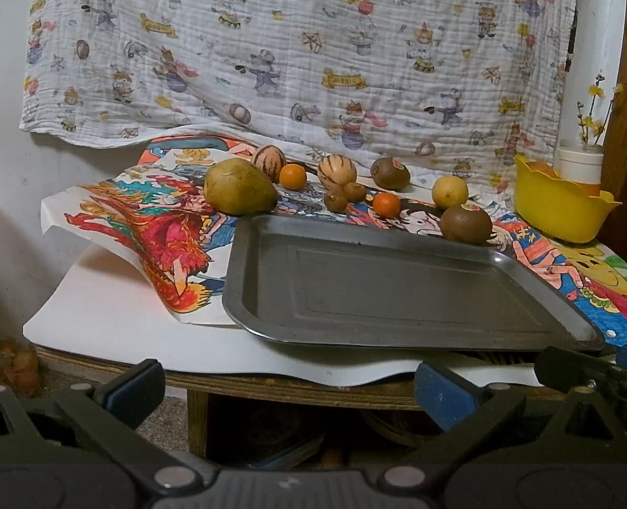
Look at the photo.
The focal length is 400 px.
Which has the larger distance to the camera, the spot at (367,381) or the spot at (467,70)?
spot at (467,70)

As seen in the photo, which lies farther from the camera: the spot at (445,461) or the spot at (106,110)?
spot at (106,110)

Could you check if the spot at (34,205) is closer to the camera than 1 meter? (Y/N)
Y

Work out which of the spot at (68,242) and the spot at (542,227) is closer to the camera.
spot at (542,227)

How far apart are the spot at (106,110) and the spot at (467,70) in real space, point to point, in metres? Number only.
0.607

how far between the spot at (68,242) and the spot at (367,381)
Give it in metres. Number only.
0.721

